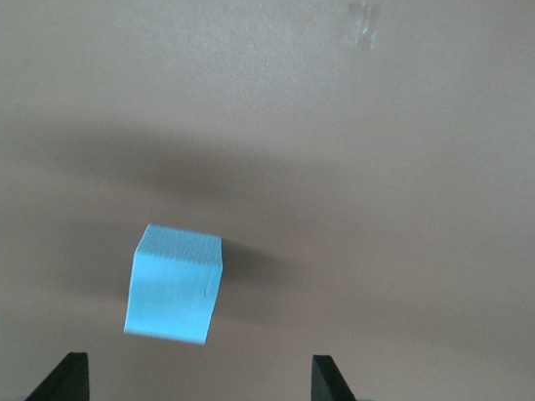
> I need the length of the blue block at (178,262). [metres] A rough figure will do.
0.08 metres
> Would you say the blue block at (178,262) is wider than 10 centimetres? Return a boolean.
False
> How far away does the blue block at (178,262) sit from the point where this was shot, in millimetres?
248 millimetres
